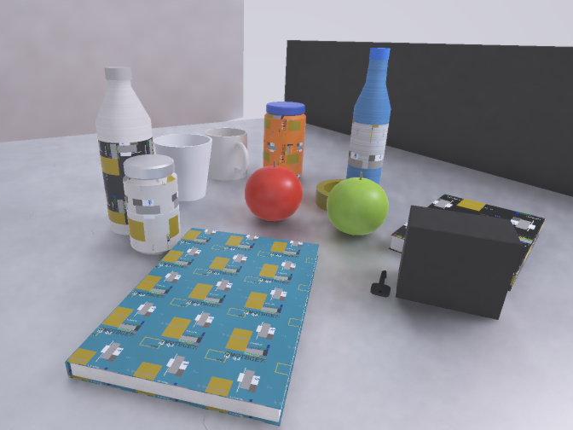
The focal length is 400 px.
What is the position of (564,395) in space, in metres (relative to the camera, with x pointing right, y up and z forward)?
(0.207, -0.135, 0.314)

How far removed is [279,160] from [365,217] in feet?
0.847

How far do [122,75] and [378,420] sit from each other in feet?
1.414

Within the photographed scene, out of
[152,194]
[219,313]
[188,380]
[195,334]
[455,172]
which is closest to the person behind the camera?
[188,380]

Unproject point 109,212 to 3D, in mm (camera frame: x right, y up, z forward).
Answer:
(-232, 4, 508)

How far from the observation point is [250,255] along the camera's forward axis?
44.7cm

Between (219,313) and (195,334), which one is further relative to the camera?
(219,313)

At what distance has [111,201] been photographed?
1.630ft

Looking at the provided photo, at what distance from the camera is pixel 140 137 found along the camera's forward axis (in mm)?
473

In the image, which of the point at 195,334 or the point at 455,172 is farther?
the point at 455,172

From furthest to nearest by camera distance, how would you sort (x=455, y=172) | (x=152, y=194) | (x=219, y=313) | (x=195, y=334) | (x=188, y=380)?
(x=455, y=172)
(x=152, y=194)
(x=219, y=313)
(x=195, y=334)
(x=188, y=380)

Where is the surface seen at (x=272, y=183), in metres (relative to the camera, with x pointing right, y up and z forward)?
(-0.019, 0.043, 0.531)

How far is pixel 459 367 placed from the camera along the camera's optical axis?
33.3cm

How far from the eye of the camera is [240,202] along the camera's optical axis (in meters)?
0.634

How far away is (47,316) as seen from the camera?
0.355 meters

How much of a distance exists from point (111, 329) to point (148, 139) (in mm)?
253

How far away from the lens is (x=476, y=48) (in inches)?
32.66

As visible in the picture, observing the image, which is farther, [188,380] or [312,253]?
[312,253]

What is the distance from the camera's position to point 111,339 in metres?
0.310

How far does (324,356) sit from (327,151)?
0.679 meters

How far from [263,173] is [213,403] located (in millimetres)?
326

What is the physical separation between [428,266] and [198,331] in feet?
0.737

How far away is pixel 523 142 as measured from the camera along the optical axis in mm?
795
